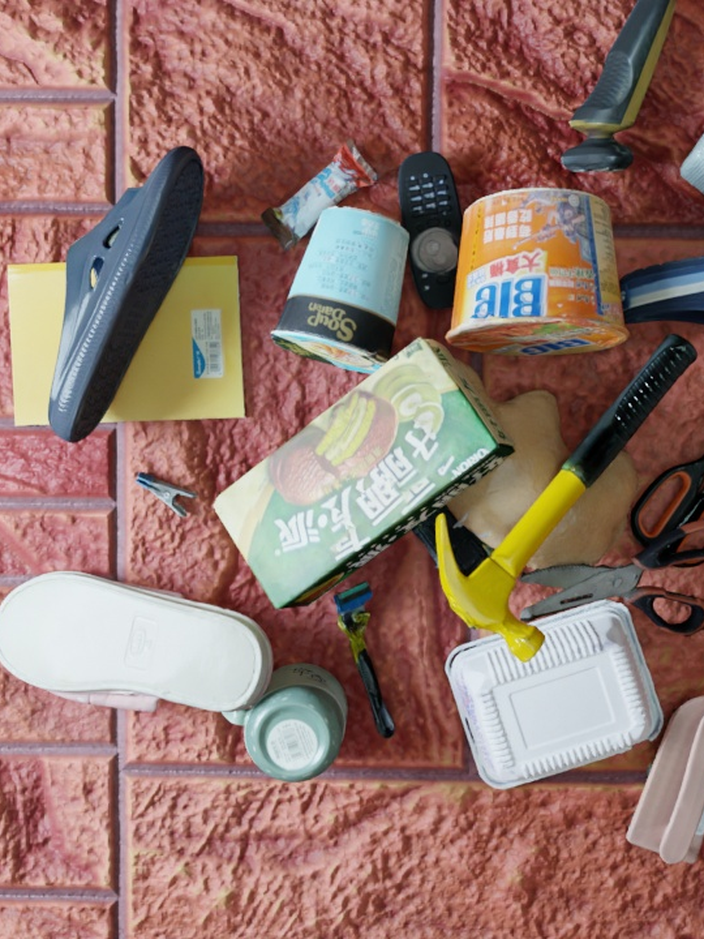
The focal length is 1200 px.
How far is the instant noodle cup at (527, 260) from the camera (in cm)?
99.0
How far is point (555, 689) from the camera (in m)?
1.022
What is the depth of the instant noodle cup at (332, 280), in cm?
101.5
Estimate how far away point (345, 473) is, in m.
0.973
